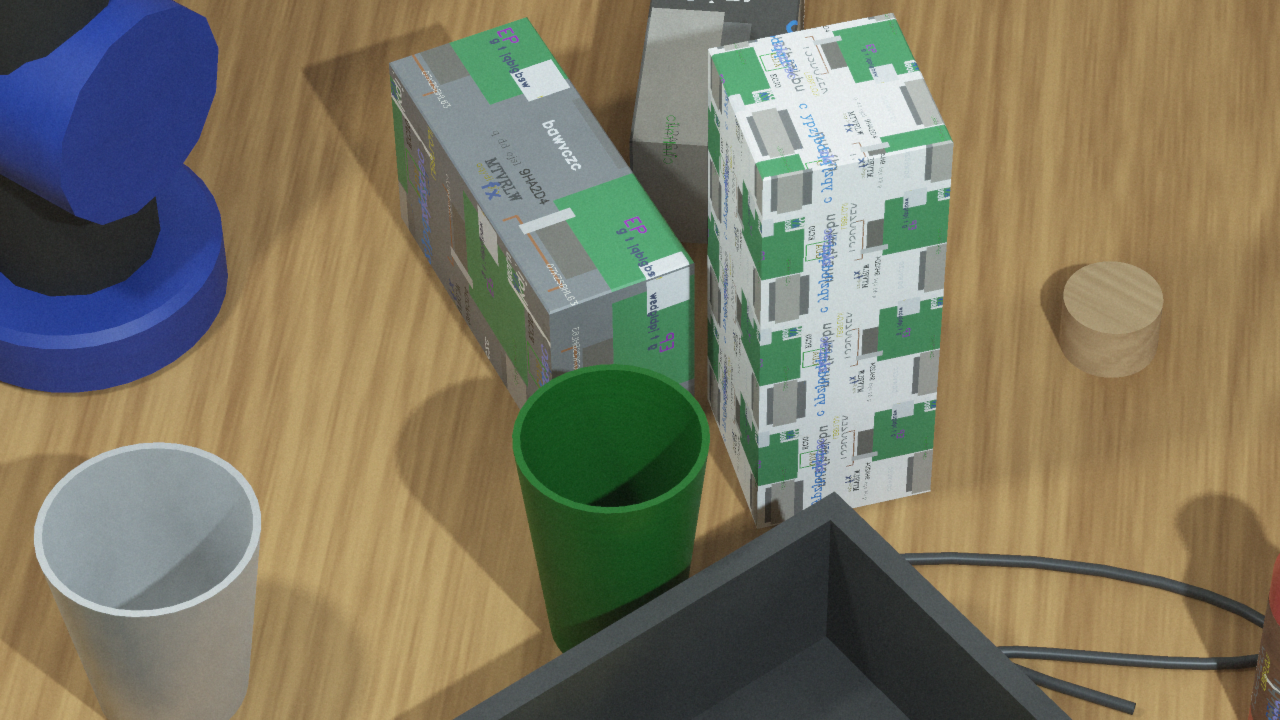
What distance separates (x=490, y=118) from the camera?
163.3 centimetres

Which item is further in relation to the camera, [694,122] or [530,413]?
[694,122]

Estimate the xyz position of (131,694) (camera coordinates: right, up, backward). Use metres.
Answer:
(-0.194, -0.128, -1.506)

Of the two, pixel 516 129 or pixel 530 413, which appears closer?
pixel 530 413

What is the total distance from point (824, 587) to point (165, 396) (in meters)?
0.305

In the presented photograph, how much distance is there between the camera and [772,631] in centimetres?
153.4

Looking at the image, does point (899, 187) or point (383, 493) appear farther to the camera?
point (383, 493)

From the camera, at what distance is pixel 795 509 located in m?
1.601

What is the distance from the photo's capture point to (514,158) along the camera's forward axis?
5.304 feet

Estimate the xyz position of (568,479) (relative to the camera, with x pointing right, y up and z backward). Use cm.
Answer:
(-2.8, -4.7, -154.4)

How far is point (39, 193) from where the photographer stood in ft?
5.175

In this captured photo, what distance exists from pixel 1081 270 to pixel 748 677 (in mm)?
247

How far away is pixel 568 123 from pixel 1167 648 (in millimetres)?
326

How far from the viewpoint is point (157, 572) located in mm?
1552

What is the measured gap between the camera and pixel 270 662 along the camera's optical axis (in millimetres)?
1562

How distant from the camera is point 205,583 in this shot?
1.552 m

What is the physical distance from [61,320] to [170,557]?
143 mm
